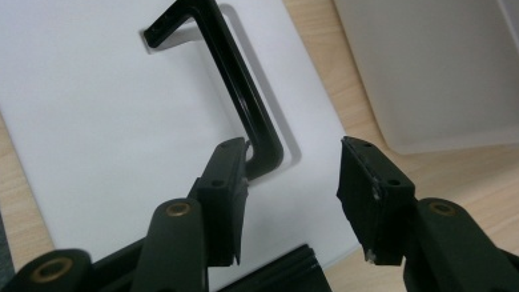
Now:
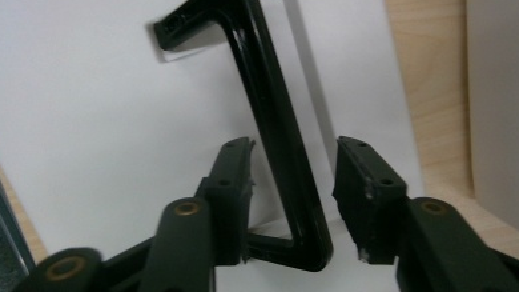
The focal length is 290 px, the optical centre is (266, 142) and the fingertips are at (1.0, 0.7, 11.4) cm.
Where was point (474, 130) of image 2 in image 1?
[371, 100]
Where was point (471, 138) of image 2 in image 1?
[371, 105]
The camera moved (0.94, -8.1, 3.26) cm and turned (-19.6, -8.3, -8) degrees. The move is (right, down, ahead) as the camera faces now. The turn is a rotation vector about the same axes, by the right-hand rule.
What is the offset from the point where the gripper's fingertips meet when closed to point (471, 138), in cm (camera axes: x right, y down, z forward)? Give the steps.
In image 1: (371, 105)
Lens distortion: small
With the camera's turn undone = (371, 105) rotated by (19.6, 8.3, 8) degrees = (449, 10)
Parallax in y = 10 - 138 = -128 px
Pixels from centre = 10 - 142 = -132 px
Depth = (focal length · move down - pixels from centre · move ahead) / parallax = (290 · (-8.1) - (-132) · 3.26) / (-128) = (-2349 - (-430.32)) / (-128) = -1918.68 / (-128) = 15.0 cm
Right of the camera = (x - centre x) · depth / focal length = (471 - 266) · 15.0 / 290 = 10.6 cm
Down from the camera = (y - centre y) · depth / focal length = (138 - 142) · 15.0 / 290 = -0.2 cm
Offset = (right, down, depth) - fingertips = (10.6, -0.2, 15.0) - (1.0, 0.7, 11.4) = (9.6, -0.9, 3.6) cm
Would closing now pinch that exact spot? no
